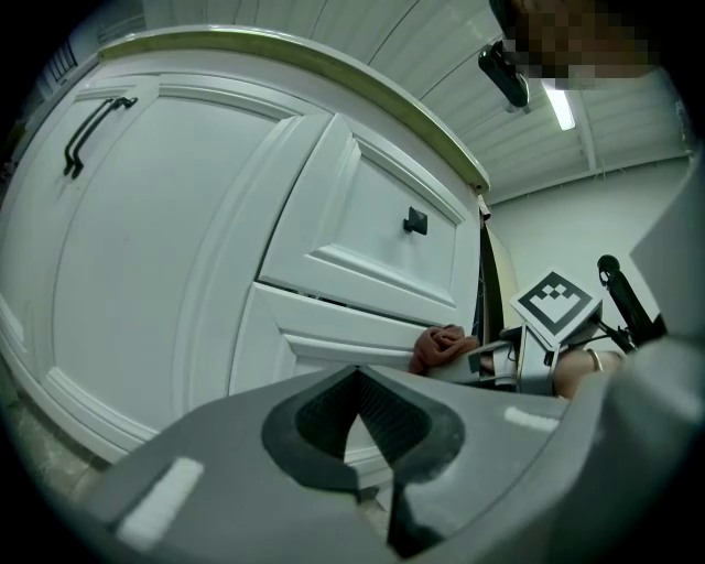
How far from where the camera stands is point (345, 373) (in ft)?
0.315

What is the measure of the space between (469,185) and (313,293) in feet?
1.351

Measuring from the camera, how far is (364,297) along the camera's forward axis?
0.534ft

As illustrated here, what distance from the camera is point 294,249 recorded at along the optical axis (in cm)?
13.6

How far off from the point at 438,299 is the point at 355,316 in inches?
5.21

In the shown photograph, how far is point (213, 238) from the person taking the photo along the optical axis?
109 mm

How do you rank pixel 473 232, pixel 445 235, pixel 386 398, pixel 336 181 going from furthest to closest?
pixel 473 232
pixel 445 235
pixel 336 181
pixel 386 398

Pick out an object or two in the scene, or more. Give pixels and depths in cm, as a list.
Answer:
- cloth (440, 347): 16.2 cm

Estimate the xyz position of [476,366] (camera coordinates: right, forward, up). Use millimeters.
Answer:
(118, 127, -80)

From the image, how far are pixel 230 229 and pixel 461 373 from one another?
249 mm

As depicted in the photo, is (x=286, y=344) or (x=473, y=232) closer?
(x=286, y=344)

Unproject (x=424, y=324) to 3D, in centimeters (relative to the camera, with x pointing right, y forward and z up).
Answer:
(9.3, 20.3, -5.4)

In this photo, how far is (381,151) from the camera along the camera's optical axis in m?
0.180

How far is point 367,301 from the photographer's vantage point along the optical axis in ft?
0.539

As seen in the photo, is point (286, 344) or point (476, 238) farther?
point (476, 238)

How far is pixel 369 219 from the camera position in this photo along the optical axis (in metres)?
0.177

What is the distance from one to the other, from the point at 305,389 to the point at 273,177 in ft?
0.551

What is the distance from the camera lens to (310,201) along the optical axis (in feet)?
0.469
